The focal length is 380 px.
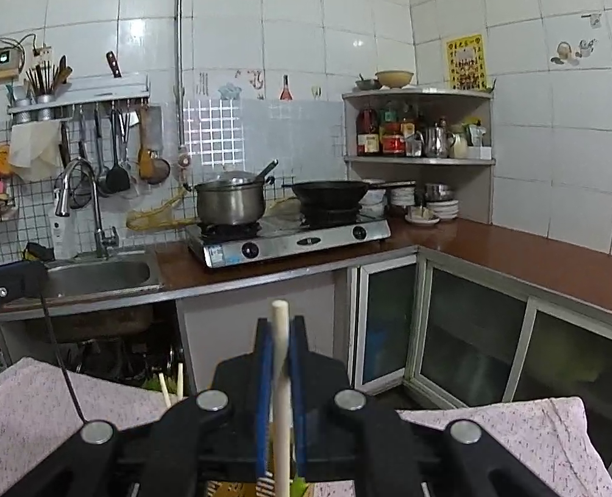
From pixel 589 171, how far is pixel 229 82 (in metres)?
1.593

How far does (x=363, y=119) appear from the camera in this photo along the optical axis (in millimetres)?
1772

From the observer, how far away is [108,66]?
1.253 metres

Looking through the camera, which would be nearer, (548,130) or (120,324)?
(120,324)

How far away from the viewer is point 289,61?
161.7 centimetres

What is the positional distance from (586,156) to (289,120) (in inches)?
53.32

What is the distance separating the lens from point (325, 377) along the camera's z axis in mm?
92

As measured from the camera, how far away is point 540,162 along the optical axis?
55.36 inches

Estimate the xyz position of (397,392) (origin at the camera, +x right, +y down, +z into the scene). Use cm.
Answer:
(42.7, 66.1, 160.3)

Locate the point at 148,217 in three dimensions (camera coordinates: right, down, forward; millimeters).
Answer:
(-642, -122, 1437)

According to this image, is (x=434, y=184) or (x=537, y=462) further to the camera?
(x=434, y=184)

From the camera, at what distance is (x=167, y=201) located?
1489 mm

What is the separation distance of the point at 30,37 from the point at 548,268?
7.032 feet

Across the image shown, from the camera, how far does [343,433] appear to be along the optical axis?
0.245ft

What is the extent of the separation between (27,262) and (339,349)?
4.398ft

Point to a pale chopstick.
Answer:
(281,445)

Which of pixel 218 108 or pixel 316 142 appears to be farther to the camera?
pixel 316 142

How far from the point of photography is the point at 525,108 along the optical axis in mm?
1410
